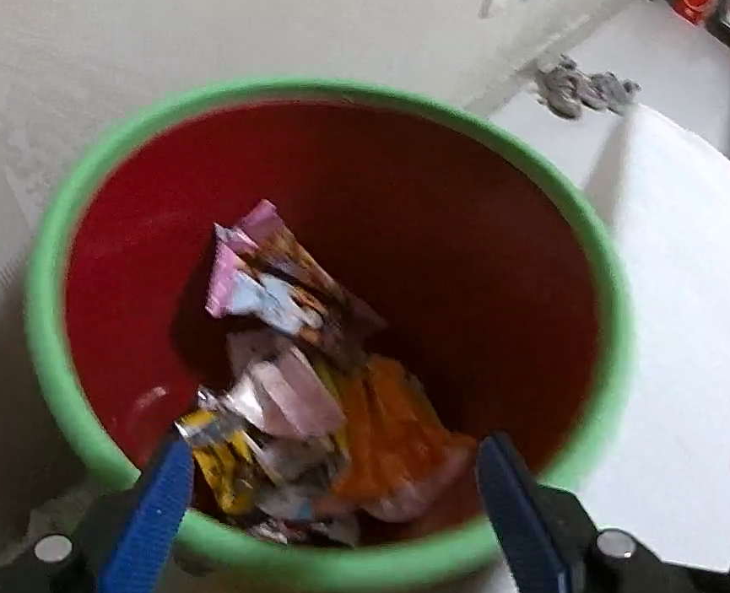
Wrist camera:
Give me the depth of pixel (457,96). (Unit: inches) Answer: 33.4
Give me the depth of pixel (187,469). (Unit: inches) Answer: 4.3
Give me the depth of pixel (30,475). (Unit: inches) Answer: 18.1
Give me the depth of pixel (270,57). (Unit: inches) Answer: 15.9
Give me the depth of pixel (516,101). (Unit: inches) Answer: 43.4
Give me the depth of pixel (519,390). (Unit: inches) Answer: 10.5
